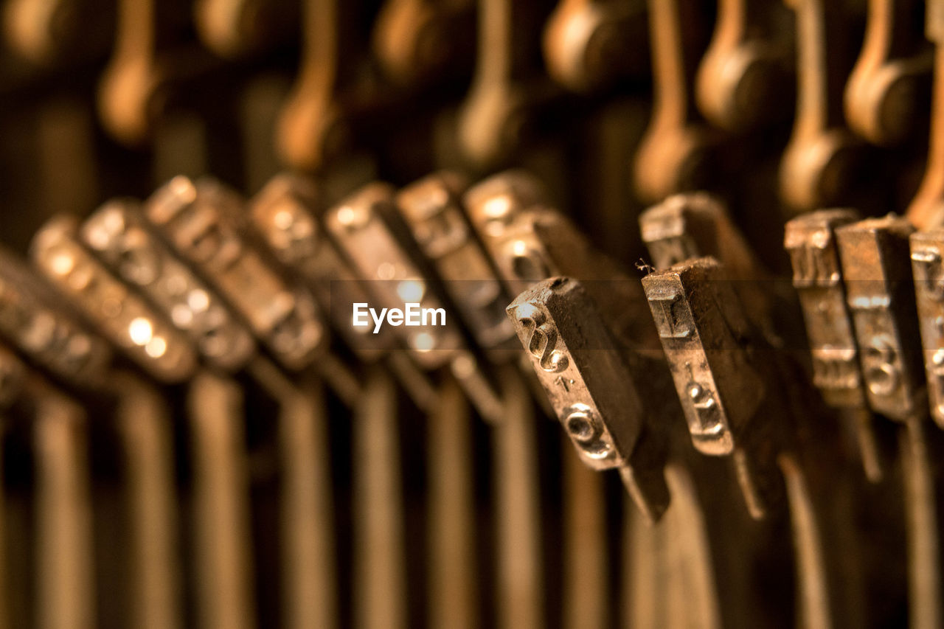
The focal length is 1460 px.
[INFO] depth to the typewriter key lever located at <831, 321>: 10 centimetres
